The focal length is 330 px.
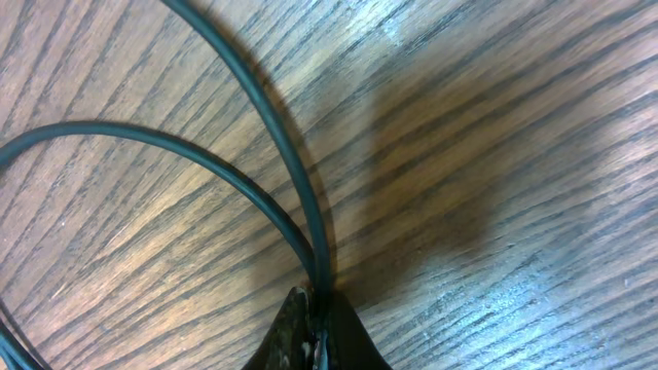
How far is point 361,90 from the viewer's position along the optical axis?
0.268 feet

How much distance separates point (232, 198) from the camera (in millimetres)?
98

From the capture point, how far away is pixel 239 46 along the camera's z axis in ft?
0.280

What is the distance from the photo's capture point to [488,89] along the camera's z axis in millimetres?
76

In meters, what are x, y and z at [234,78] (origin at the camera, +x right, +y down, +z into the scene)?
(-0.024, -0.028, 0.088)

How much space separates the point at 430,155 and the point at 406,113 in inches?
0.47

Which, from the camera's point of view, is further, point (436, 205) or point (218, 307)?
point (218, 307)

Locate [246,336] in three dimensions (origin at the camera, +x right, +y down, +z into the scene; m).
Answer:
(-0.027, 0.051, 0.111)

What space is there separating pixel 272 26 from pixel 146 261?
0.086m

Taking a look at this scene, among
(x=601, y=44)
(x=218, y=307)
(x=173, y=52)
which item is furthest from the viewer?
(x=218, y=307)

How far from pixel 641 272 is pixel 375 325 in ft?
0.220

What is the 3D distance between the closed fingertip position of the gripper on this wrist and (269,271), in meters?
0.020

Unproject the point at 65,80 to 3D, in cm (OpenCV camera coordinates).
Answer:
(-7.9, -3.1, 10.0)

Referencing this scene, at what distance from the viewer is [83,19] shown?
0.093m

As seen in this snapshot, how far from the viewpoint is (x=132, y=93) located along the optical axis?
0.096m

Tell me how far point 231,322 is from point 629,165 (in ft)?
0.384

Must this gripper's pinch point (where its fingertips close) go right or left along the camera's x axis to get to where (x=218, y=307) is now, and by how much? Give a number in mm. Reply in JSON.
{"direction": "left", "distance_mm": 35}

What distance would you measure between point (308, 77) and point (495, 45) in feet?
0.141

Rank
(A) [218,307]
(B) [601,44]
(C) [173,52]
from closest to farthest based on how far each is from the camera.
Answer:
(B) [601,44]
(C) [173,52]
(A) [218,307]

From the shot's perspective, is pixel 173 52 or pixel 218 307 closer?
pixel 173 52

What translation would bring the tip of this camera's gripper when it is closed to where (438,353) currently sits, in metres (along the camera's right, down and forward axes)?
(0.033, 0.015, 0.002)

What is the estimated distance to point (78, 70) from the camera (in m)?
0.098

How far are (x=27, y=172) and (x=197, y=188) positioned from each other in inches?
2.58

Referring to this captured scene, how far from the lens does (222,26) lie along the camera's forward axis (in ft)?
0.279

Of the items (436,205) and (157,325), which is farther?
(157,325)

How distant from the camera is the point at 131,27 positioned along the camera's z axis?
0.297 feet

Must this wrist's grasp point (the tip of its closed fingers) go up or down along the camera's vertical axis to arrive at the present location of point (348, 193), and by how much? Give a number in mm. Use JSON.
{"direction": "up", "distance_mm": 32}
